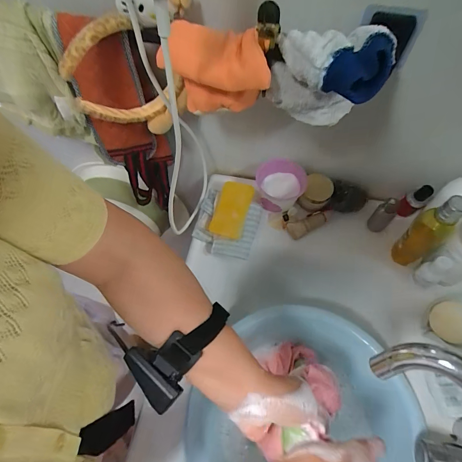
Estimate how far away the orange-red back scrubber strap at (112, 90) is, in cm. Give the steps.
Edge pixels: (85, 16), (163, 209)
Physical size ≈ 35.7 cm
Apparent size = √((163 - 85)² + (209 - 16)²) = 208 px
Focal length ≈ 310 px
Distance from the camera = focal length × physical size / apparent size = 310 × 35.7 / 208 = 53.2 cm
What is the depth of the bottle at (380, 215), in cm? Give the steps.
Edge pixels: (396, 199), (370, 231)
Physical size ≈ 7.2 cm
Apparent size = √((396 - 370)² + (231 - 199)²) = 41 px
Distance from the camera = focal length × physical size / apparent size = 310 × 7.2 / 41 = 54.4 cm
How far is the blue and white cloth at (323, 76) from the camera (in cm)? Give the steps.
Edge pixels: (270, 67), (393, 67)
Physical size ≈ 13.6 cm
Apparent size = 393 - 270 = 123 px
Distance from the camera = focal length × physical size / apparent size = 310 × 13.6 / 123 = 34.3 cm
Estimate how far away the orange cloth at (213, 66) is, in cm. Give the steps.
Edge pixels: (172, 69), (270, 69)
Physical size ≈ 11.8 cm
Apparent size = 270 - 172 = 98 px
Distance from the camera = focal length × physical size / apparent size = 310 × 11.8 / 98 = 37.3 cm
